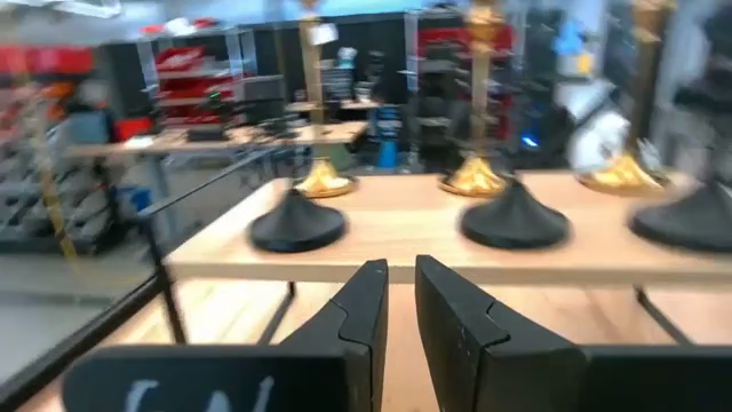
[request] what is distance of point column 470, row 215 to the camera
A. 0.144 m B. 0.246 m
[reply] B. 0.246 m
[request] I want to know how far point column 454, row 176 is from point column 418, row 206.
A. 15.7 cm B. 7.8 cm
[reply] B. 7.8 cm
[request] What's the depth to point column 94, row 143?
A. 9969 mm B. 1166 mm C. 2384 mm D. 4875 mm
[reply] C. 2384 mm
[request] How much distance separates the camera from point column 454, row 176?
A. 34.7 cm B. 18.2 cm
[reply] A. 34.7 cm
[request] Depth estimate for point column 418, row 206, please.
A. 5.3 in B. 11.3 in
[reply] B. 11.3 in
